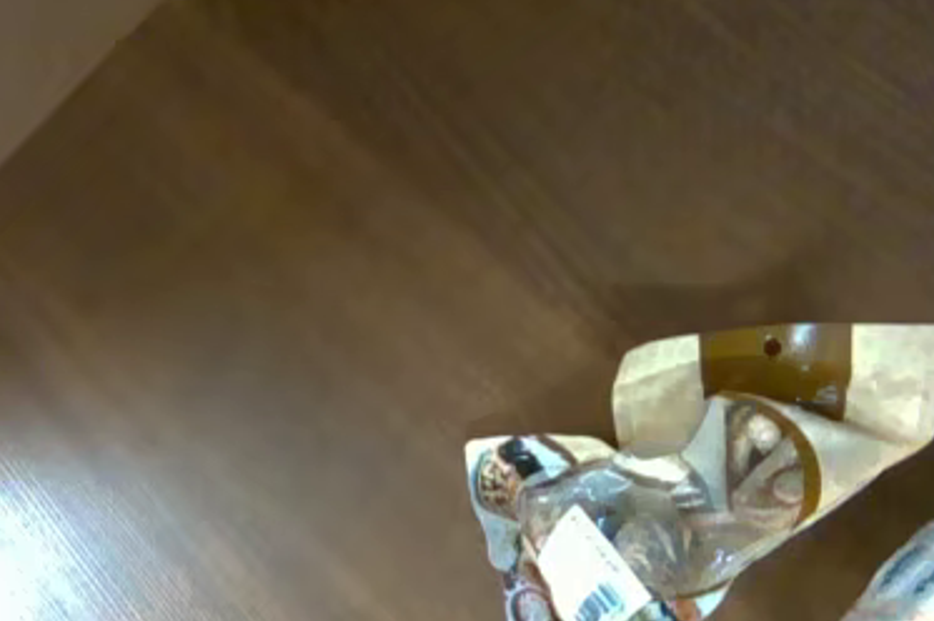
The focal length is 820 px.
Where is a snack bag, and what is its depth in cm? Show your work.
Position in the image: (772, 411)
Edge pixels: (645, 346), (762, 554)
Size in the image = sqrt((762 - 645)**2 + (554 - 346)**2) = 239 px
Real size ~ 10.5 cm
Distance = focal length * real size / size in the image = 820 * 10.5 / 239 = 36.0 cm
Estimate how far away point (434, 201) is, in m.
0.44
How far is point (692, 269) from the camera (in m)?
0.41
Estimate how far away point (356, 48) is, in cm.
46.7
